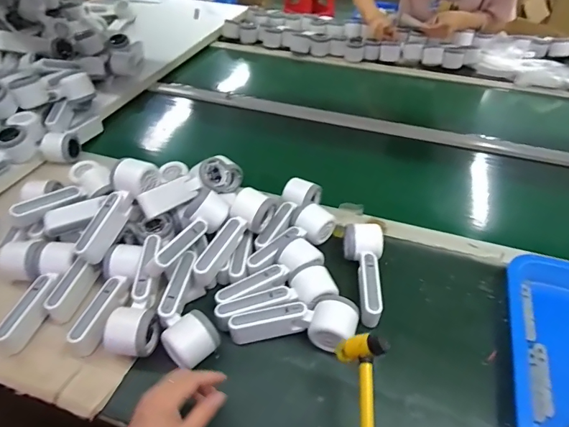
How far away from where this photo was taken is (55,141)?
85.3cm

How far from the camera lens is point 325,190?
1583 millimetres

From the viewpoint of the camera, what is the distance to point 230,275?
23.76 inches

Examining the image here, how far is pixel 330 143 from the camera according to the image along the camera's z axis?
147.3 centimetres

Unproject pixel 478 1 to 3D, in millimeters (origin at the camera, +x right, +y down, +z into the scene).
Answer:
(639, -695, 1360)

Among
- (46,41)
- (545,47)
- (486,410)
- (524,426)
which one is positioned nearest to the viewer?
(524,426)

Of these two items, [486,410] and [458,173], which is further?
[458,173]

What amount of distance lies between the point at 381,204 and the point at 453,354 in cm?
113.4

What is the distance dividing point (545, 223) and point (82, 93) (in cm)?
172.6

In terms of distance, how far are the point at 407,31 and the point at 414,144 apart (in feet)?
1.27

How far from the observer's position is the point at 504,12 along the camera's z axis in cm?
135.2

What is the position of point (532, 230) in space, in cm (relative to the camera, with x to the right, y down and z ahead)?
(105.0, 7.2, 174.5)

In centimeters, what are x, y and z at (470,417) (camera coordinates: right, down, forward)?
(22.4, 24.4, 49.2)

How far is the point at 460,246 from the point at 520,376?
24.0cm

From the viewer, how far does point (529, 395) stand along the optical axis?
478 millimetres

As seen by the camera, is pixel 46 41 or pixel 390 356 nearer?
pixel 390 356

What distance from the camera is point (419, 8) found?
1.46 m

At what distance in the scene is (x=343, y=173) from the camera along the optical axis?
1560 millimetres

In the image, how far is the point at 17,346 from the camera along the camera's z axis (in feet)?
1.83

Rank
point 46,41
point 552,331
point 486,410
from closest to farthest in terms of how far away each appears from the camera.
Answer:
point 486,410, point 552,331, point 46,41

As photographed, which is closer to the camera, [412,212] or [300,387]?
[300,387]

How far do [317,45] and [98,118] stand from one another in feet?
2.33

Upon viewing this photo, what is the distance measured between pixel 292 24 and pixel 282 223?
108.2 cm
